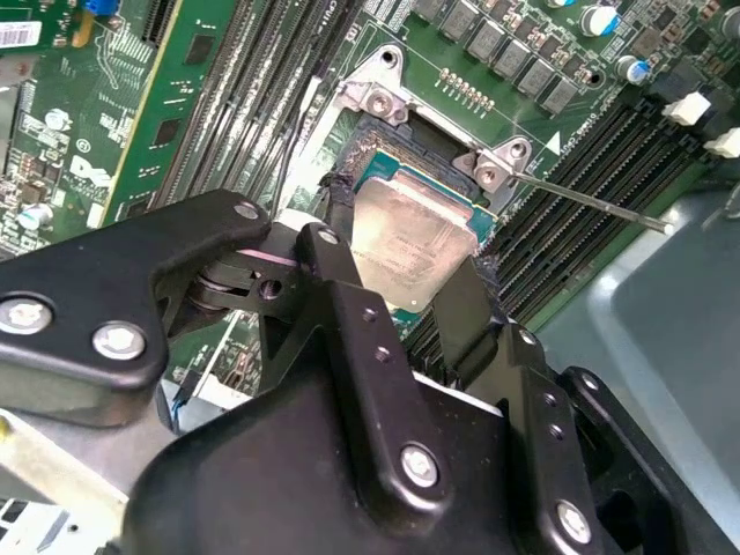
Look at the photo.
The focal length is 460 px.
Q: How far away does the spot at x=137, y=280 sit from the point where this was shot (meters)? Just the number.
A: 0.071
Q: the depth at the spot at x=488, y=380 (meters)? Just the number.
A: 0.113
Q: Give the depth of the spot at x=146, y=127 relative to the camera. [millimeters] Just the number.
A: 140
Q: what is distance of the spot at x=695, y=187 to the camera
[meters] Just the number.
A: 0.169
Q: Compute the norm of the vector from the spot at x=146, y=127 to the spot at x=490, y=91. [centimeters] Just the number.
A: 11.2
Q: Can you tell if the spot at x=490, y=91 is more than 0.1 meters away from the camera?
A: Yep
